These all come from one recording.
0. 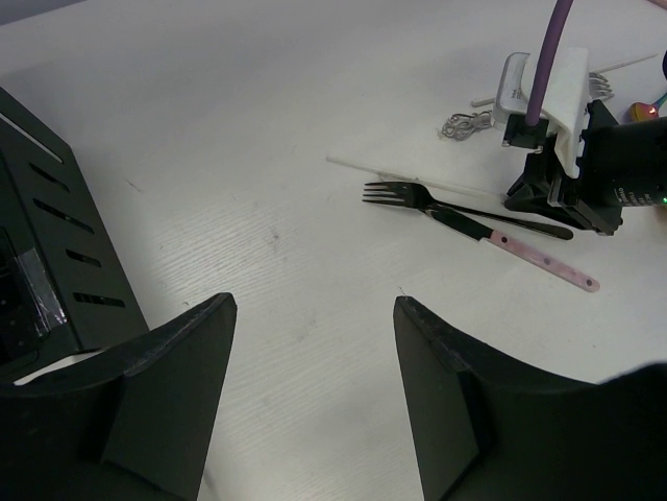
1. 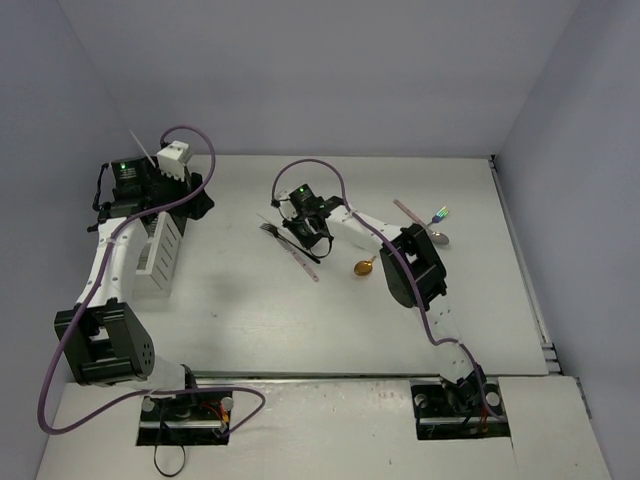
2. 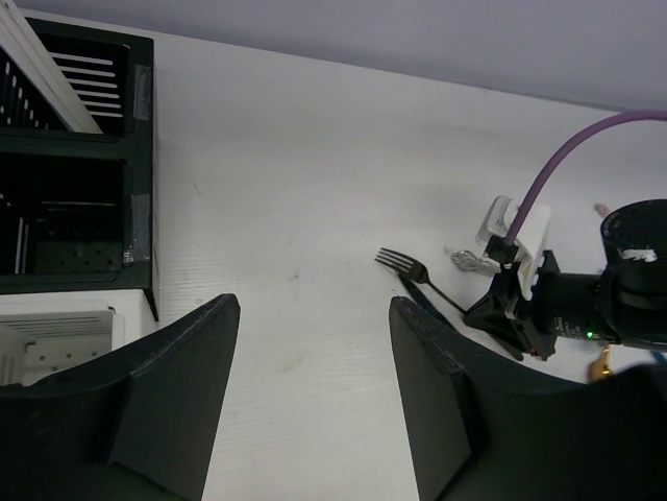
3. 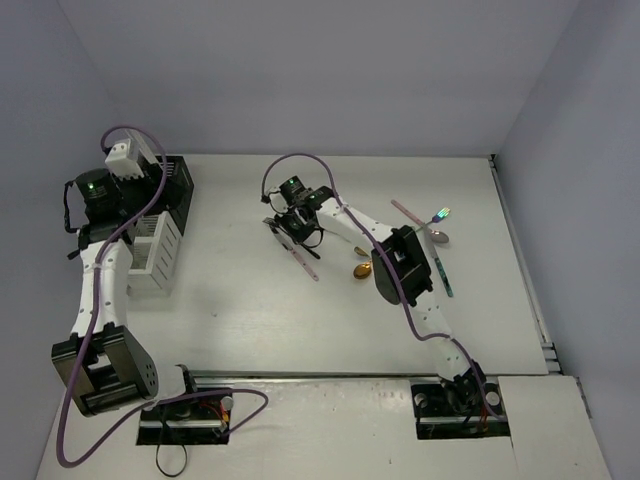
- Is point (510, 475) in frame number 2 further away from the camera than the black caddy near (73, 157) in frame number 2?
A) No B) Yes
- A
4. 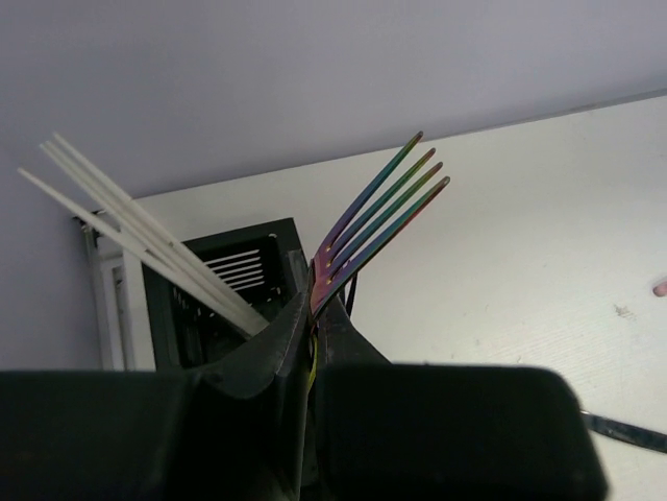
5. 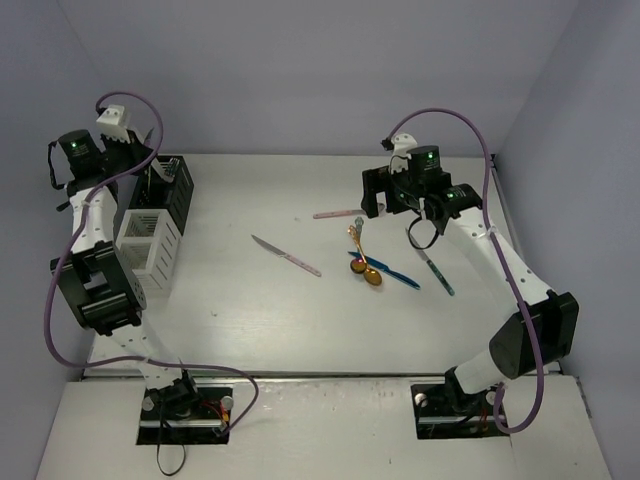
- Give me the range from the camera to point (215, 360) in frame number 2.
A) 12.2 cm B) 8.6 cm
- A
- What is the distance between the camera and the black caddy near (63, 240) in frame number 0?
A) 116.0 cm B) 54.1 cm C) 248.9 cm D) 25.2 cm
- D
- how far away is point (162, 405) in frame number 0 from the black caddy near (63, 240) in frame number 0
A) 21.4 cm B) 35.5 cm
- A
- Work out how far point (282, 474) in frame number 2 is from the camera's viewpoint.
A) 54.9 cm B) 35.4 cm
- B
